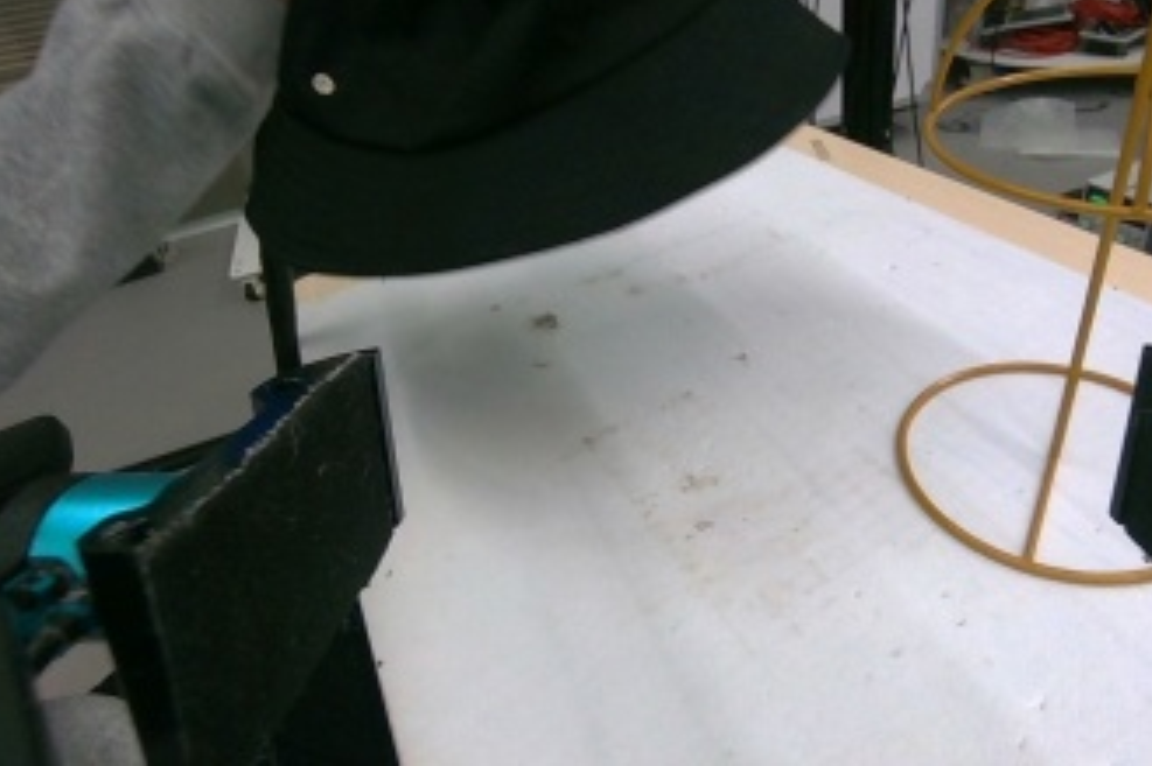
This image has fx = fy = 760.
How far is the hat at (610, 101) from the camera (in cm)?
34.2
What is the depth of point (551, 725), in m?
0.305
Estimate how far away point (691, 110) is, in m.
0.309
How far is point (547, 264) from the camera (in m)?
0.653
